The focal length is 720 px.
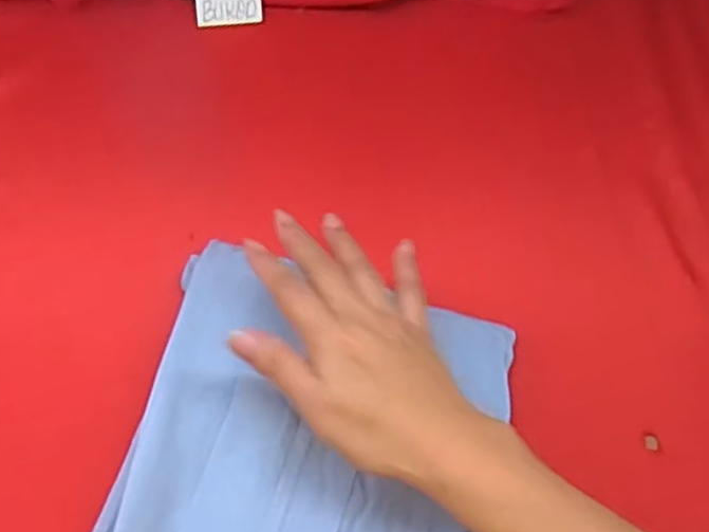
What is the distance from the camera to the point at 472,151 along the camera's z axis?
23.31 inches

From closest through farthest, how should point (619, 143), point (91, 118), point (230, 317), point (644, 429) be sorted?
point (230, 317), point (644, 429), point (91, 118), point (619, 143)

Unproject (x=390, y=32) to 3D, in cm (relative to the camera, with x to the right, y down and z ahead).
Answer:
(2.5, -18.9, 62.0)

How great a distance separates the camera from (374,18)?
0.624 metres

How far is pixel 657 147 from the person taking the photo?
1.989 ft

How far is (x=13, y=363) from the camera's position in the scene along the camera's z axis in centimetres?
45.2

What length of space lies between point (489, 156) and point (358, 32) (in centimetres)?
14.9

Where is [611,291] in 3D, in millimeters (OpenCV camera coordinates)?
(177, 20, 536)

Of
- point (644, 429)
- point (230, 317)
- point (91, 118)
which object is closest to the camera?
point (230, 317)

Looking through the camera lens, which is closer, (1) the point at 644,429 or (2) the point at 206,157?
(1) the point at 644,429

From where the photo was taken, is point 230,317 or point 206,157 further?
point 206,157

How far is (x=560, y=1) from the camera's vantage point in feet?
2.143

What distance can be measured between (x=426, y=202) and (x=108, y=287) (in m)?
0.255

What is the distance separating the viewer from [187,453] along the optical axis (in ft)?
1.253

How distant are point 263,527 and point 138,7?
433mm

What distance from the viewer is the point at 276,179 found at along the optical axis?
22.64 inches

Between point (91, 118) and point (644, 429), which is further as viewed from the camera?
point (91, 118)

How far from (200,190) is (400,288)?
0.716 feet

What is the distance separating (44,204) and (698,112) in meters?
0.516

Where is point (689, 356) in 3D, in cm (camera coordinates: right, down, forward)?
(21.8, 6.3, 50.7)

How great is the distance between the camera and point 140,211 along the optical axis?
0.533 meters

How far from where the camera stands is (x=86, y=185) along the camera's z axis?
527mm

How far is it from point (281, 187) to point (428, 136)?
12.4 cm
